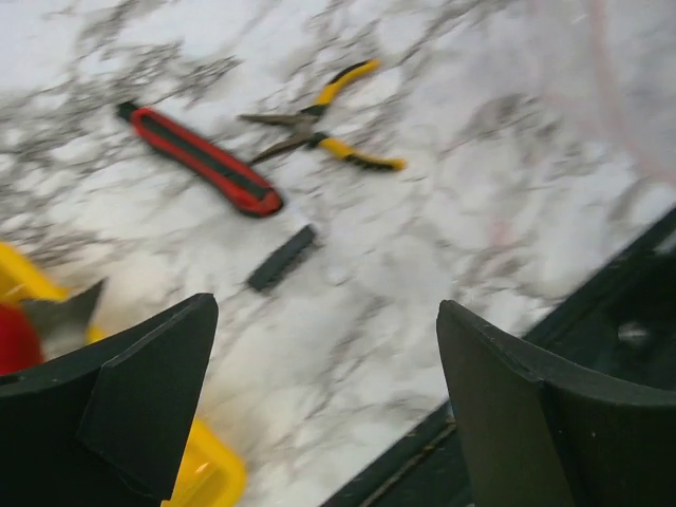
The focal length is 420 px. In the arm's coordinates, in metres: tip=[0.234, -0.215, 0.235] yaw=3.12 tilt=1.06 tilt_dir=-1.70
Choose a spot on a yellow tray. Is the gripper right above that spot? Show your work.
Yellow tray: pixel (209, 481)
Going straight down, the gripper lands at: (283, 323)
Gap right in the picture ≈ -0.055 m
Gap up in the picture ≈ -0.121 m
Picture right, in the arm's axes = (cos(yaw), sin(yaw)) = (cos(3.12), sin(3.12)) = (-1.000, 0.022)
Picture up, in the arm's axes = (-sin(yaw), cos(yaw)) = (-0.022, -1.000)
Move = gap right × picture right + gap up × picture up = -0.055 × (-1.000, 0.022) + (-0.121) × (-0.022, -1.000) = (0.058, 0.120) m
New position = tip + move = (0.234, -0.215) + (0.058, 0.120) = (0.292, -0.095) m
Length of the move = √(0.058² + 0.120²) = 0.133 m
Lined up (within 0.02 m)? 0.133 ≥ 0.02, so no
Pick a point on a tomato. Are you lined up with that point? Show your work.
Tomato: pixel (19, 340)
Going straight down, the gripper lands at: (283, 323)
Gap right in the picture ≈ -0.172 m
Gap up in the picture ≈ -0.013 m
Picture right, in the arm's axes = (cos(yaw), sin(yaw)) = (cos(3.12), sin(3.12)) = (-1.000, 0.022)
Picture up, in the arm's axes = (-sin(yaw), cos(yaw)) = (-0.022, -1.000)
Move = gap right × picture right + gap up × picture up = -0.172 × (-1.000, 0.022) + (-0.013) × (-0.022, -1.000) = (0.172, 0.009) m
New position = tip + move = (0.234, -0.215) + (0.172, 0.009) = (0.406, -0.206) m
Length of the move = √(0.172² + 0.009²) = 0.172 m
Lined up (within 0.02 m)? 0.172 ≥ 0.02, so no
